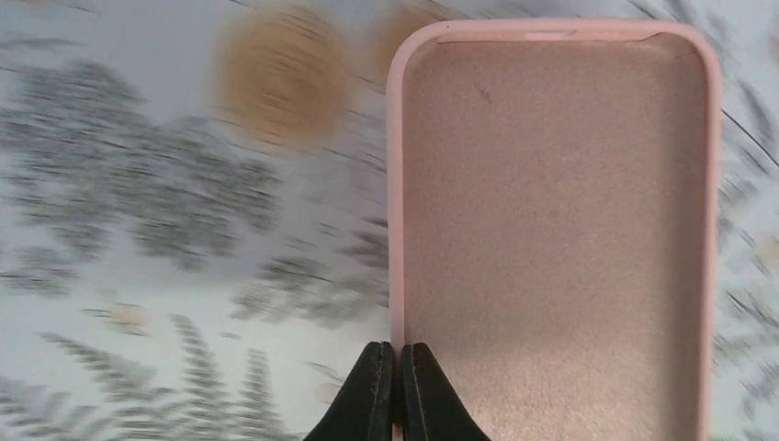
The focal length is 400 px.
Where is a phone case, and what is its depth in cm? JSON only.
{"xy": [553, 114], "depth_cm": 9.1}
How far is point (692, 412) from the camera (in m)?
0.100
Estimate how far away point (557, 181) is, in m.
0.094
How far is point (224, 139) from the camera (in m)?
0.122
